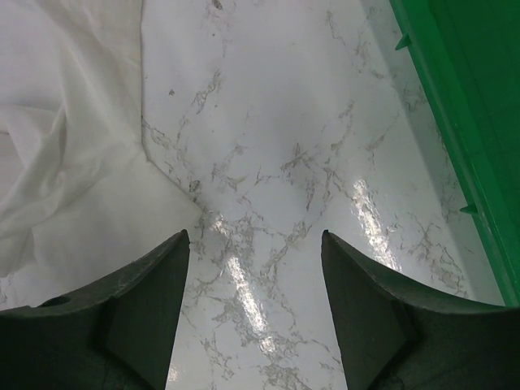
- To reach the cloth seen at (87, 206), does the green tray seen at (463, 42) need to go left or right, judging by the image?
- Left.
- Would the fingertips end up short of the cloth seen at (87, 206) if the gripper moved forward exactly 0.044 m? Reply YES or NO.
- YES.
- To be placed on the green tray seen at (463, 42), does the cloth seen at (87, 206) have to go down or up in the frame?
- Up.
